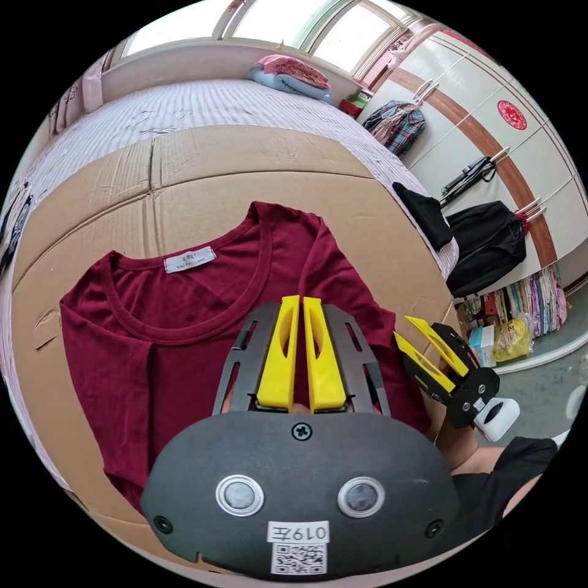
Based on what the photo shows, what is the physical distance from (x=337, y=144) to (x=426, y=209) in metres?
0.62

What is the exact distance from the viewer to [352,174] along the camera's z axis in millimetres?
558

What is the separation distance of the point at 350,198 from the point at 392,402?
1.853ft

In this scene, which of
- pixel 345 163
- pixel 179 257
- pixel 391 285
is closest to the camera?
pixel 179 257

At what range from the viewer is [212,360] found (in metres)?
0.21

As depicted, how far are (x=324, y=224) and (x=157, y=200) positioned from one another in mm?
366

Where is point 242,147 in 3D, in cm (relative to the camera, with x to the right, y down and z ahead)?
(-16.2, -45.1, 38.7)

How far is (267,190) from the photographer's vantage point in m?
0.36

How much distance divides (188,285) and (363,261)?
0.37 metres

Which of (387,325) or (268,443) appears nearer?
(268,443)

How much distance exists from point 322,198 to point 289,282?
0.939 ft

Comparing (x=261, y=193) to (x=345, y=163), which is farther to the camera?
(x=345, y=163)

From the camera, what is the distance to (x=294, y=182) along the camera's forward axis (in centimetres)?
40.6

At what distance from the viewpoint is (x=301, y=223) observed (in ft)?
1.15

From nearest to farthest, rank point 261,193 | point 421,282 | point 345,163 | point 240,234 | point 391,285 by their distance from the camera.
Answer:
point 240,234 → point 261,193 → point 391,285 → point 421,282 → point 345,163

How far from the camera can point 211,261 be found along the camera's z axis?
257 millimetres

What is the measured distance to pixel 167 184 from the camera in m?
0.27

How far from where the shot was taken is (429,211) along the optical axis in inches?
29.95

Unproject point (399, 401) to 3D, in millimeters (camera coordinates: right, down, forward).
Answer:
(227, 230, 303)

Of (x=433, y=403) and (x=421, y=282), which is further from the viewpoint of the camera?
(x=421, y=282)

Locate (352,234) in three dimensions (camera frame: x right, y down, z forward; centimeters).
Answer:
(14.3, -16.2, 41.4)

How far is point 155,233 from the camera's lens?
0.779ft

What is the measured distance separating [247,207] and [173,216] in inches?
5.98
